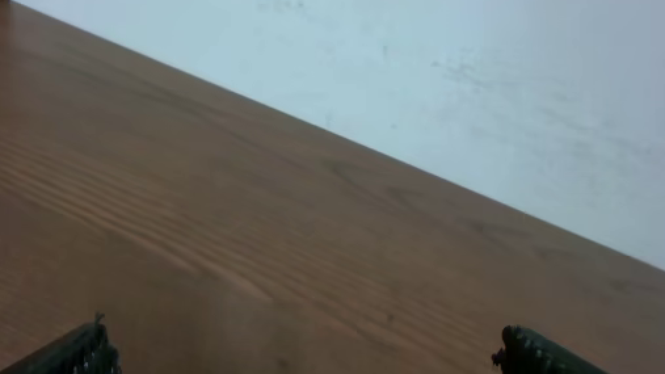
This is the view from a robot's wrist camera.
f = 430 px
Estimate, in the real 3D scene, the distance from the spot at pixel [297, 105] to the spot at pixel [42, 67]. Roughly 311 mm.
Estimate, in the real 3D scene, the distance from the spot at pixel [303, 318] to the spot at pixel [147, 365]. Roughly 112 mm.
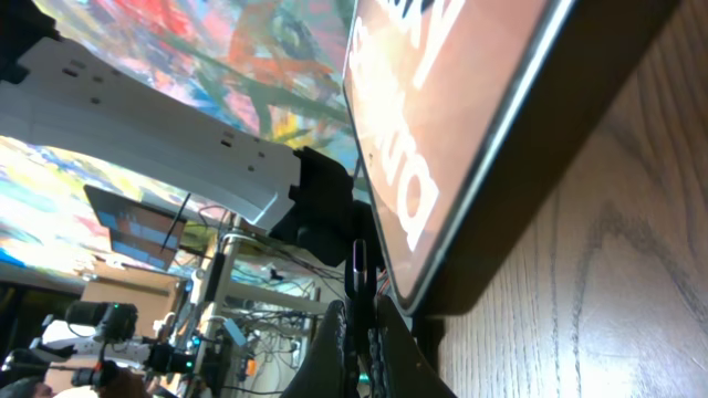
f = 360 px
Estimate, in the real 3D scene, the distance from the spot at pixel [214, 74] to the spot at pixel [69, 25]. Roughly 367 mm.
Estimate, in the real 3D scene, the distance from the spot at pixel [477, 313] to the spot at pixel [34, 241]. Roughly 3340 mm.
